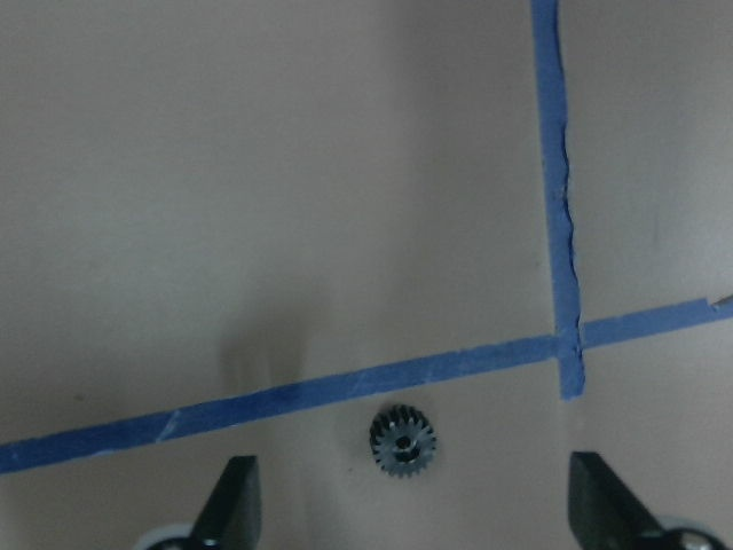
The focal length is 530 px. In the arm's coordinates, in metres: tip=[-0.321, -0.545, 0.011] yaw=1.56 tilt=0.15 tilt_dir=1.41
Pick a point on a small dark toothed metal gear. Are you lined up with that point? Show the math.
Small dark toothed metal gear: at (403, 438)
Spot straight below the gripper: (397, 438)
Error right in the picture: about 0.003 m
Error up in the picture: about -0.001 m
Picture right, in the arm's axes = (cos(yaw), sin(yaw)) = (cos(1.56), sin(1.56)) = (0.011, 1.000)
Picture up, in the arm's axes = (-sin(yaw), cos(yaw)) = (-1.000, 0.011)
Move = error right * picture right + error up * picture up = 0.003 * (0.011, 1.000) + (-0.001) * (-1.000, 0.011) = (0.001, 0.003) m
Target = tip + move = (-0.321, -0.545) + (0.001, 0.003) = (-0.320, -0.542) m
Distance to move = sqrt(0.001^2 + 0.003^2) = 0.003 m
Lined up (within 0.02 m)? 0.003 < 0.02, so yes
